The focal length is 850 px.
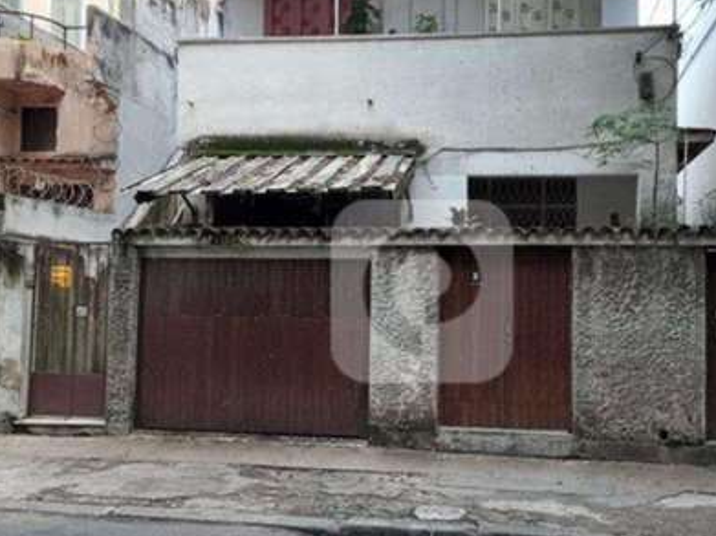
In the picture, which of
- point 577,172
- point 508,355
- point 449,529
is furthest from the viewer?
point 577,172

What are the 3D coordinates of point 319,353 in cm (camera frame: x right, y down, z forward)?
(-43, 98, 978)

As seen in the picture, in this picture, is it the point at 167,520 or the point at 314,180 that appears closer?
the point at 167,520

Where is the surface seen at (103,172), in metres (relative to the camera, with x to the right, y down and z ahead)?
(-4.40, -1.66, 14.88)

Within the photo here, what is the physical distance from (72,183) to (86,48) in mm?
2428

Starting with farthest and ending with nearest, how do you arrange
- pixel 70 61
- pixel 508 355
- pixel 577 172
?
1. pixel 70 61
2. pixel 577 172
3. pixel 508 355

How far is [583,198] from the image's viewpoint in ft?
40.3

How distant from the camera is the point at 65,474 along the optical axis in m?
8.58

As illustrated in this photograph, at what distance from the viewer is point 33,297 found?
11.0m

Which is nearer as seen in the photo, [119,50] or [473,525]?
[473,525]

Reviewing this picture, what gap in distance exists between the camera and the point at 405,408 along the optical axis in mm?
9441

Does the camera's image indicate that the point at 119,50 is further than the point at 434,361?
Yes

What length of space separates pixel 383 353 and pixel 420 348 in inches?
16.3

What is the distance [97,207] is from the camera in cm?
1461

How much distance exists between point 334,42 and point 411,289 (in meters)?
4.51

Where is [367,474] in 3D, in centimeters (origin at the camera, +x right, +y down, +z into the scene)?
(10, 205, 847)

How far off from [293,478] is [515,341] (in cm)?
281

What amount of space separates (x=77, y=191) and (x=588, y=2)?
9122 mm

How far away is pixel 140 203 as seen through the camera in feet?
35.6

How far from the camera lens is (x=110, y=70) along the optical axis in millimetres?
15171

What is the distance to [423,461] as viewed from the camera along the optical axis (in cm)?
895

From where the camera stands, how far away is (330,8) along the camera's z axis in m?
14.1

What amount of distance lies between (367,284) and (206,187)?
2.34 metres
